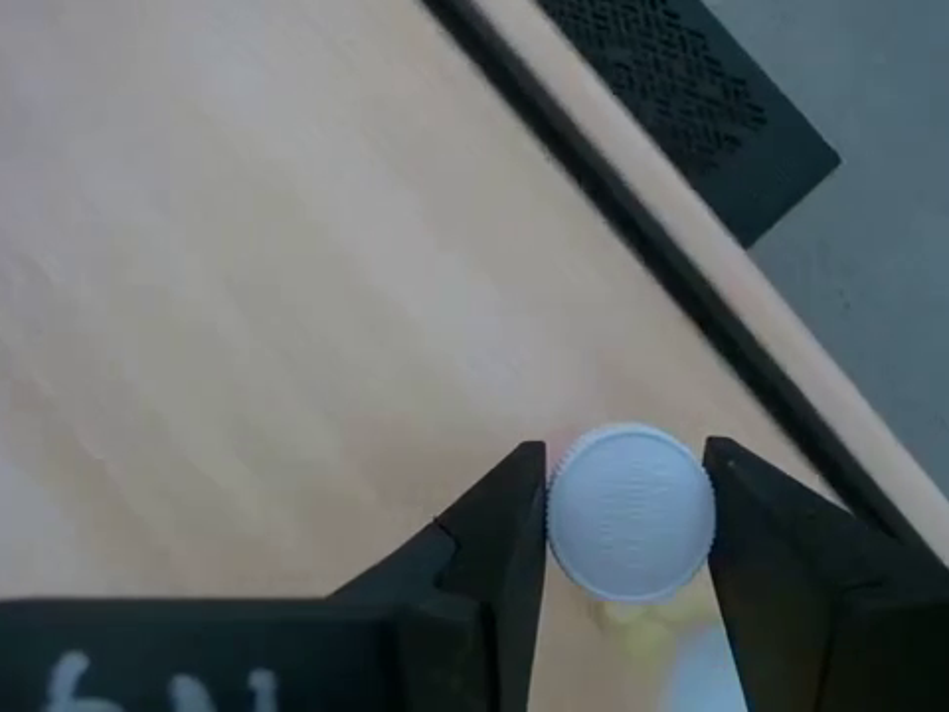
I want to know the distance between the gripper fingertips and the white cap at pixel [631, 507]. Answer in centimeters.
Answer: Roughly 1.7 cm.
